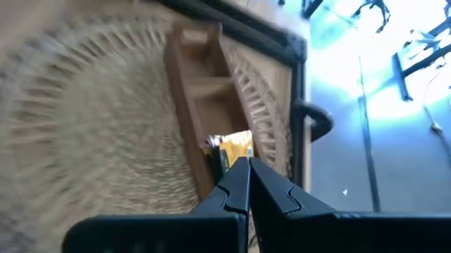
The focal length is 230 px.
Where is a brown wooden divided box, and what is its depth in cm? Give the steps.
Location: (213, 113)
Endpoints: (178, 114), (242, 96)
Size in the image = sqrt((242 - 178)^2 + (114 - 96)^2) = 66 px
Real size ≈ 8.8 cm
Distance from the camera = focal length * real size / size in the image = 230 * 8.8 / 66 = 30.7 cm
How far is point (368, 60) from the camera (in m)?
2.467
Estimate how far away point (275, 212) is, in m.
0.065
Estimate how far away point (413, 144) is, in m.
2.076
